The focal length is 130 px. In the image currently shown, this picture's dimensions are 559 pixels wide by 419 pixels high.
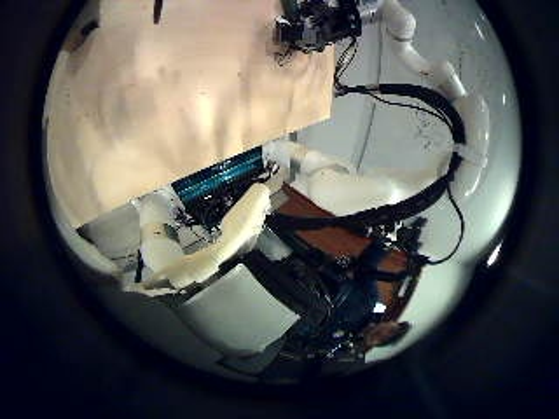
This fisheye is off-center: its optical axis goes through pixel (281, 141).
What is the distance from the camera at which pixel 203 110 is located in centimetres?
26.8

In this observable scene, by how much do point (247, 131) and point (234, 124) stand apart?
0.149 feet

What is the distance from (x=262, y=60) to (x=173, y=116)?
10.36 inches

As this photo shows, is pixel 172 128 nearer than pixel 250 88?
Yes

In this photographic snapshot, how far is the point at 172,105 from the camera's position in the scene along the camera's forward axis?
0.706 ft

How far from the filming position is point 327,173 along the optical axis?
0.303m

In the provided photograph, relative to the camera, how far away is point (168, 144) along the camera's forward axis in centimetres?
23.2

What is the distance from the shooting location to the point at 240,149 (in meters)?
0.374

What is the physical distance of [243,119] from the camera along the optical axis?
35.1cm

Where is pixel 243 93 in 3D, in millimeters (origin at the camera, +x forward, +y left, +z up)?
(324, 98, 125)

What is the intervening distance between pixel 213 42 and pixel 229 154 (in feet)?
0.931

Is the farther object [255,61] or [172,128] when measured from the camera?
[255,61]

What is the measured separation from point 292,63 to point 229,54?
0.219 meters

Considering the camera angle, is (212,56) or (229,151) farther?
(229,151)

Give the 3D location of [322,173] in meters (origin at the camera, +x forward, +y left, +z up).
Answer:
(0.311, -0.099, -0.079)

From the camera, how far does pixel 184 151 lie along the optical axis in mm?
262

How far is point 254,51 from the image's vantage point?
0.979 feet

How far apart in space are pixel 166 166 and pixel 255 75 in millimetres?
318

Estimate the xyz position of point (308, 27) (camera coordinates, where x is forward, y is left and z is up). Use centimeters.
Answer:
(25.7, -6.6, 28.4)

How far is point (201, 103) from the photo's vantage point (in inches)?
10.23

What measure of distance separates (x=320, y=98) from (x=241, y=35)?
437mm
